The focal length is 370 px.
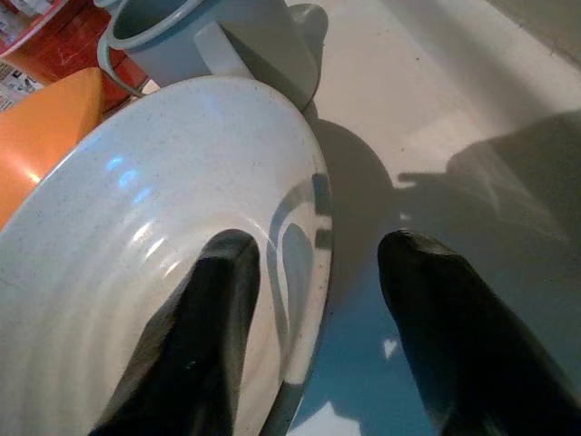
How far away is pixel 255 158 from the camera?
14.5 centimetres

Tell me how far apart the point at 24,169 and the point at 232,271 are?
0.281 metres

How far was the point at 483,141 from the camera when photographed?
0.143 meters

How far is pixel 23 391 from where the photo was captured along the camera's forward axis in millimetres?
146

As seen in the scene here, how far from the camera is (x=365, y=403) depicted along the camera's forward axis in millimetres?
110

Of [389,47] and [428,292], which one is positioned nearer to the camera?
[428,292]

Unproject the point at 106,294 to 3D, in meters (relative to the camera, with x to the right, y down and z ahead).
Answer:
(-0.087, 0.038, 0.173)

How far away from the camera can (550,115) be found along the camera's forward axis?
0.133m

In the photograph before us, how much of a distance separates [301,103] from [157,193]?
9.0 centimetres

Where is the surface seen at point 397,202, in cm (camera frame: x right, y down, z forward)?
(4.3, -0.5, 14.8)

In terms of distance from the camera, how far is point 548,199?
0.399ft

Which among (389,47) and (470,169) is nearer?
(470,169)

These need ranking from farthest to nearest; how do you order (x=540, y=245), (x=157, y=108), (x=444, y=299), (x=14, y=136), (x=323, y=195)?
(x=14, y=136) > (x=157, y=108) > (x=540, y=245) > (x=323, y=195) > (x=444, y=299)

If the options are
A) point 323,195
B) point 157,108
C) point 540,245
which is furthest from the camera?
point 157,108

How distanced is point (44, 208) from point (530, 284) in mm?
193

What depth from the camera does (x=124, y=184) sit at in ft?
0.568

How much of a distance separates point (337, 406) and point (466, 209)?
0.267 feet

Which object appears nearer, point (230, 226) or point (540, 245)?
point (540, 245)

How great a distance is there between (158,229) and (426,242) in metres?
0.133

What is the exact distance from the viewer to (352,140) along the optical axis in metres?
0.175

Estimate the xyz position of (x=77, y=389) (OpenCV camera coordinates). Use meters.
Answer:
(-0.090, 0.074, 0.155)

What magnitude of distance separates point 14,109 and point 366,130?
0.853 feet

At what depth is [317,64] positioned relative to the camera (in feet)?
0.705
